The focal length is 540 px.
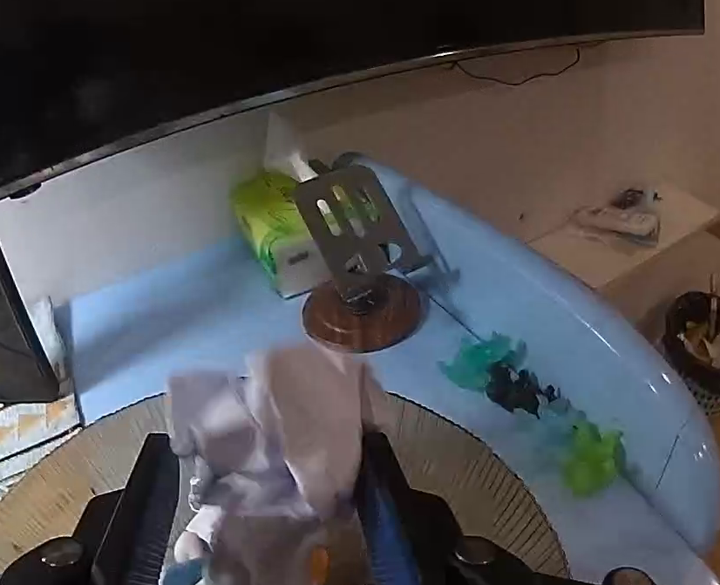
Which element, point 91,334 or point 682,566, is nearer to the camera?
point 682,566

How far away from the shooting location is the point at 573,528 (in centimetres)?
25.0

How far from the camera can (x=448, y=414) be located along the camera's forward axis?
325 mm

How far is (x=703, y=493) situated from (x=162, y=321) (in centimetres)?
40.8

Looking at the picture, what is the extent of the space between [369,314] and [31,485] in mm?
260

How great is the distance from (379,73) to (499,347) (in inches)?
8.99

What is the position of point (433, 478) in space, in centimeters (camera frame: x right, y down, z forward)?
(3.5, 8.1, 22.7)

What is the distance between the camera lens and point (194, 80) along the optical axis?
335mm

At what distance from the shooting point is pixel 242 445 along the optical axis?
10.3 centimetres

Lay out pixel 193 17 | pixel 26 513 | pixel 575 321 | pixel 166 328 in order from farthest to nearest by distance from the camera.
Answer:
pixel 166 328 → pixel 193 17 → pixel 575 321 → pixel 26 513

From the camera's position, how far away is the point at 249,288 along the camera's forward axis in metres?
0.451

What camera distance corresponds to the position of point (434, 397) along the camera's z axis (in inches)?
13.34

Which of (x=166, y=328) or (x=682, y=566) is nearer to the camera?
(x=682, y=566)

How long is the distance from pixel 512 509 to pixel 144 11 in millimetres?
349

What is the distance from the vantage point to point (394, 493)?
9.5cm

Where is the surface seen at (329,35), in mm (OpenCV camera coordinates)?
(-16, -191, 368)

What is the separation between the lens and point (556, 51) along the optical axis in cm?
60.1

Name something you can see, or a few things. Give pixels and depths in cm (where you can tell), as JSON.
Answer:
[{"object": "round ribbed tray", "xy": [483, 479], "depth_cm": 21.6}, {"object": "bin", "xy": [714, 348]}, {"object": "blue table", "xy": [169, 322], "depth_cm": 42.3}, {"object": "pale ball", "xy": [287, 444], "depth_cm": 10.1}]
